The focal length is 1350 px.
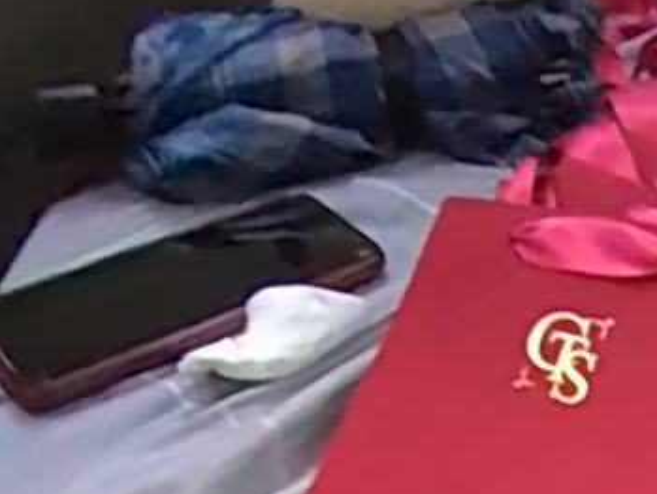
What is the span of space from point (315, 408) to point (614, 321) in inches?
4.50

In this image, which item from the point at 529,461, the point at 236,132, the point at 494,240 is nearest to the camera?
the point at 529,461

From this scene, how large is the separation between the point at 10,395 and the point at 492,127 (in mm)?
270

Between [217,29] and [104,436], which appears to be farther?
[217,29]

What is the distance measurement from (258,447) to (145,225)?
18.8 centimetres

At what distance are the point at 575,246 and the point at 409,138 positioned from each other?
0.215 meters

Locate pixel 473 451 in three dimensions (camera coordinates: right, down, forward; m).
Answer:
(0.047, 0.067, 0.438)

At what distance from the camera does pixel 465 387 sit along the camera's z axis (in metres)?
0.451

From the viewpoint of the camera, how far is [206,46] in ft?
2.138

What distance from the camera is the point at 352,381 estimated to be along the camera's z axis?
0.494 metres

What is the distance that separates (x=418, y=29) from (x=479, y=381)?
264mm

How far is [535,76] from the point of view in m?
0.664

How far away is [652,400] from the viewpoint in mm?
423

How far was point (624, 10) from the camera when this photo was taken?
0.777 meters

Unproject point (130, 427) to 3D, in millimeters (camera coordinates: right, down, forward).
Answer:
(-73, 66, 504)

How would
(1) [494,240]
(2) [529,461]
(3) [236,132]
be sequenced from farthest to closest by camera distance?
1. (3) [236,132]
2. (1) [494,240]
3. (2) [529,461]

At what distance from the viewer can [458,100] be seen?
661 mm

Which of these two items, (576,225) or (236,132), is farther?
(236,132)

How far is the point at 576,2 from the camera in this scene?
0.658m

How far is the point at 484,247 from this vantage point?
18.65 inches

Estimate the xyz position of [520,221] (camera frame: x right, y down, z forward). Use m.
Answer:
(0.068, -0.009, 0.473)

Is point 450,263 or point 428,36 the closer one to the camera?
point 450,263

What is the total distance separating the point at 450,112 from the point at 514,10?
0.207 feet
